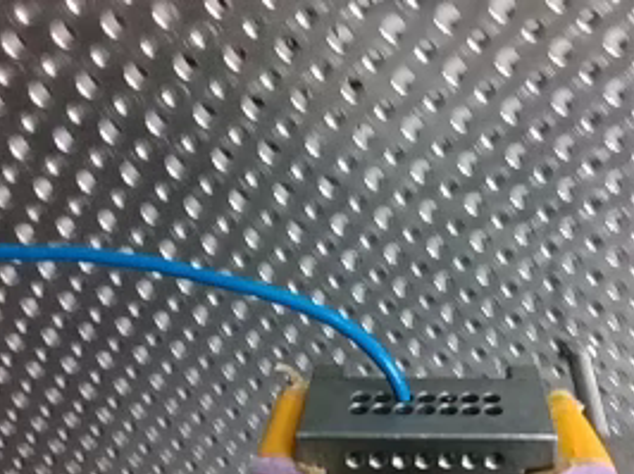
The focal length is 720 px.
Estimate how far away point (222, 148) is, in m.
0.30
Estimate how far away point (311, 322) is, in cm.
35.7
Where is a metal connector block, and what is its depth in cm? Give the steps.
Position in the image: (468, 434)
Opposite edges: (301, 426), (551, 426)
Apparent size = 551 - 301 = 250 px
Real size ≈ 4.0 cm
Depth = focal length · real size / apparent size = 720 · 4.0 / 250 = 11.5 cm
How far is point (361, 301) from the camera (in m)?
0.35
